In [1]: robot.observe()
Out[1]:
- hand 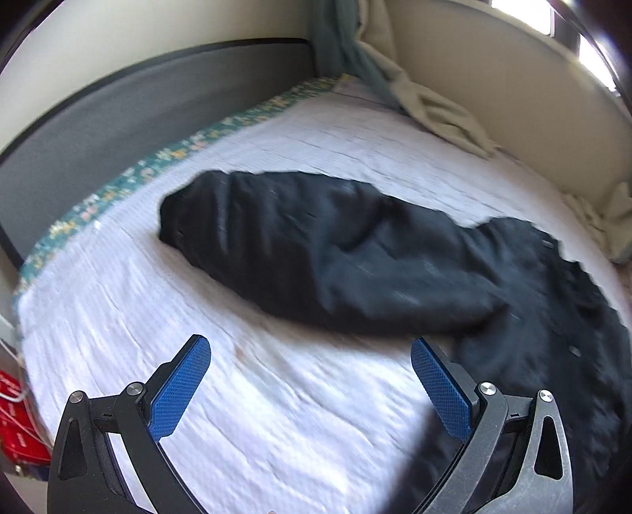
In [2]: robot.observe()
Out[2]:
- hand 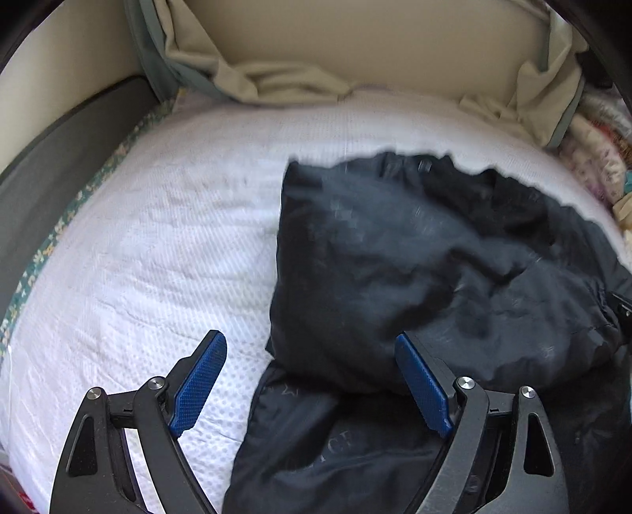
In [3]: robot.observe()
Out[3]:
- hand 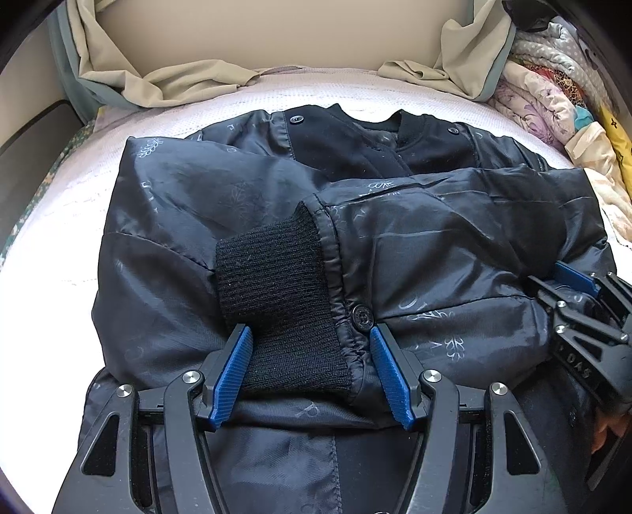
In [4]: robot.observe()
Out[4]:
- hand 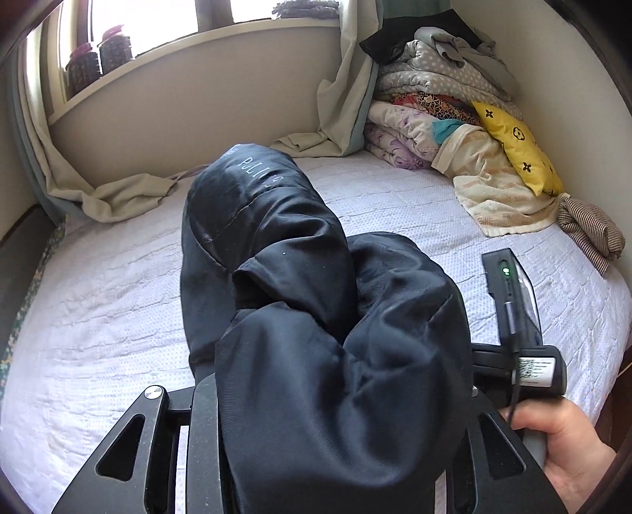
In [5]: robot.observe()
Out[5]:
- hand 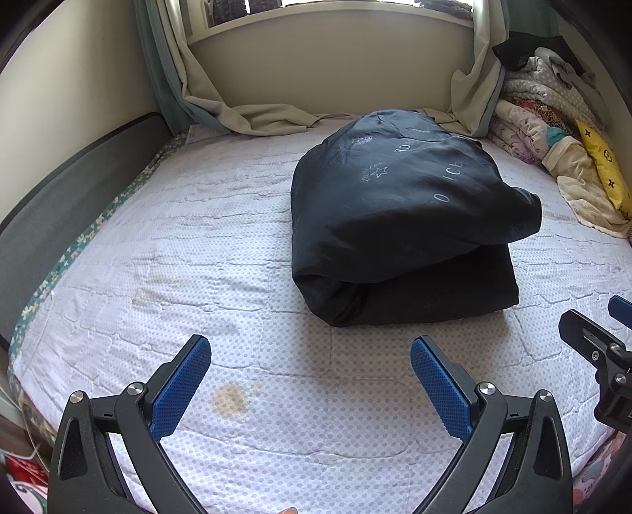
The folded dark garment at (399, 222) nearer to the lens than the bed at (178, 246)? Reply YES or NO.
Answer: YES
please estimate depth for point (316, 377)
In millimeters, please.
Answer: approximately 201 millimetres
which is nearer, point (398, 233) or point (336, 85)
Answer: point (398, 233)
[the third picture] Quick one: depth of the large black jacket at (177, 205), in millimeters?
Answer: approximately 124 millimetres
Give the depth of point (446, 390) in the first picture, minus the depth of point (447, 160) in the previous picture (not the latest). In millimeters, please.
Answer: -433 millimetres
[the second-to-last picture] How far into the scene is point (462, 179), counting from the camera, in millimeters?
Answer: approximately 488 millimetres
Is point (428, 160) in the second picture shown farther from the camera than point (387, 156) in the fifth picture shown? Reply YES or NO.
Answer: YES
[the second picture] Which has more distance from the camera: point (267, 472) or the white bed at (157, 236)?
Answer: the white bed at (157, 236)
